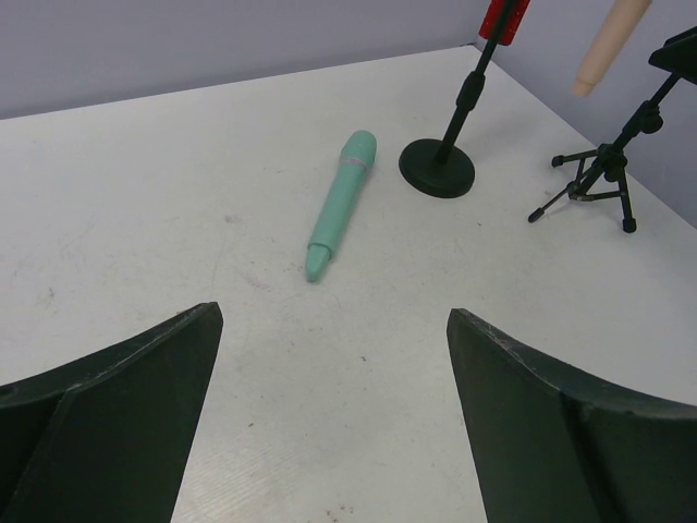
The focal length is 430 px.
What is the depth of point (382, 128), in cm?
65.0
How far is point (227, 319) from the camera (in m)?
0.42
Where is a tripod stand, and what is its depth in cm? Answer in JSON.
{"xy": [611, 160], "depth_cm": 54.4}
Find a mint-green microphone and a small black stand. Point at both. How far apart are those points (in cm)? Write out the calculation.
Mint-green microphone: pixel (356, 158), depth ≈ 53.8 cm
Small black stand: pixel (433, 166), depth ≈ 59.4 cm
Offset across the image ≈ 10.9 cm
Depth offset = 59.4 - 53.8 = 5.6 cm
Total distance = sqrt(offset across the image^2 + depth offset^2) = sqrt(10.9^2 + 5.6^2) = 12.3 cm
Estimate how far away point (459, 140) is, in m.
0.67
